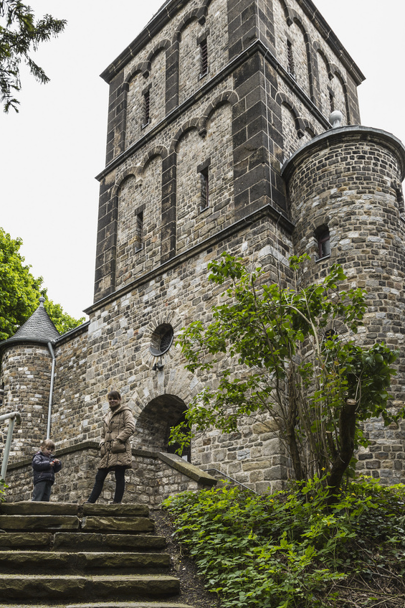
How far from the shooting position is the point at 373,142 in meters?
11.6

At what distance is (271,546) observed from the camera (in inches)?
202

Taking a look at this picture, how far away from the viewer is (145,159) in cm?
1575

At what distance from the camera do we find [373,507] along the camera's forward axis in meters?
5.62

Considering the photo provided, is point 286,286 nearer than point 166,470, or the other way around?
point 166,470

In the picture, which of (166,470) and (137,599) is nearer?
(137,599)

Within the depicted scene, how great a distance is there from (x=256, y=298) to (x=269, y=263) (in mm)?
4011

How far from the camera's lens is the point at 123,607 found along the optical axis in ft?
14.3

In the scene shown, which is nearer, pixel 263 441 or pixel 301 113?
pixel 263 441

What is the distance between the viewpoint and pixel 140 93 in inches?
688

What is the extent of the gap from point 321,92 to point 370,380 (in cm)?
1337

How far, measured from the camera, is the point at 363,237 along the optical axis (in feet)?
35.4

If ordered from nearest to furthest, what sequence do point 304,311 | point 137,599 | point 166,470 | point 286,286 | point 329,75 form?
point 137,599, point 304,311, point 166,470, point 286,286, point 329,75

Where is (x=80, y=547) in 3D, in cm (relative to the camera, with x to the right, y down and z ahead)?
(-117, 233, 538)

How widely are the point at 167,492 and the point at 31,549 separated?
3.78m

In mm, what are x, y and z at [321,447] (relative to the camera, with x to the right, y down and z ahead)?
(1301, 1567, 6172)

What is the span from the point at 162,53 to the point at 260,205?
854 centimetres

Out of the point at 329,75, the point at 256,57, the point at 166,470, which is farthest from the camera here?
the point at 329,75

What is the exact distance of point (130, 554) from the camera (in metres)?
5.31

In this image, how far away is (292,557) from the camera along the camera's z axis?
4.77 meters

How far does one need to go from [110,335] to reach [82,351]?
1562mm

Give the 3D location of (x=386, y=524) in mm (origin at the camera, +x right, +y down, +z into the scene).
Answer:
(1866, 2237, 5788)

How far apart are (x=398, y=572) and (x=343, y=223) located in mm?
7232
